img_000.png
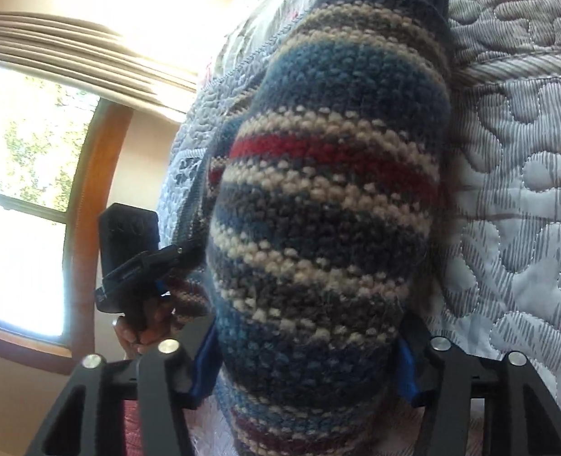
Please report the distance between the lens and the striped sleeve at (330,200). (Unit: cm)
8 centimeters
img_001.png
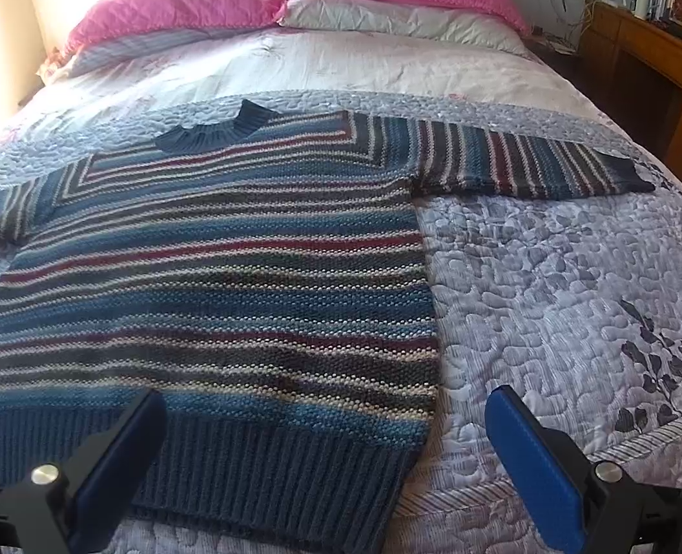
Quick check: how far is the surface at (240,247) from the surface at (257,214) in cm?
6 centimeters
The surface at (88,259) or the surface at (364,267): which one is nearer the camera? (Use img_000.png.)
the surface at (364,267)
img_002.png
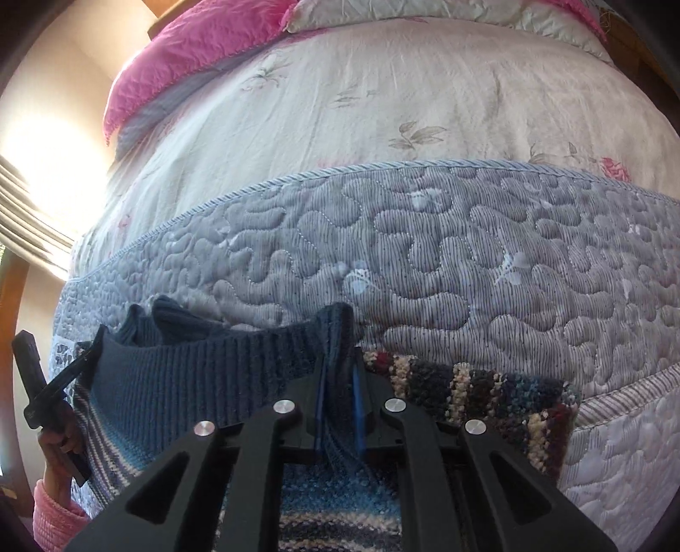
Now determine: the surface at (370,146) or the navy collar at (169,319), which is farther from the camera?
the surface at (370,146)
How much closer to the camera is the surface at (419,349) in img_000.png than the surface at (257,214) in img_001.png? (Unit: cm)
34 centimeters
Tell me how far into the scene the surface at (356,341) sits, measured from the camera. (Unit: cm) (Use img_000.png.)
8 centimeters
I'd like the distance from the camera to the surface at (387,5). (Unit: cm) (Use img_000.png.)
8 centimeters
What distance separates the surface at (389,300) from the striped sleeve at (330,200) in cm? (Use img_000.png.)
4 centimeters
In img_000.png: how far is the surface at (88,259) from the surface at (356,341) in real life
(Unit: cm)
145 centimeters
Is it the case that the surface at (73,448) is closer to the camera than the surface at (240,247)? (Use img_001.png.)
yes
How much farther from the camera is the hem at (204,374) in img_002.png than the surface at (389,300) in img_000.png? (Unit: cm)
5 centimeters
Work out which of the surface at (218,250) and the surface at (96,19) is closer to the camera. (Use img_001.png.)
the surface at (218,250)
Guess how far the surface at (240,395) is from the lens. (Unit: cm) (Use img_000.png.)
9 centimeters
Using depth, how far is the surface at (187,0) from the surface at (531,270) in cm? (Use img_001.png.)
108 centimeters
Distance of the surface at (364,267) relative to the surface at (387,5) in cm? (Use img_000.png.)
10 centimeters
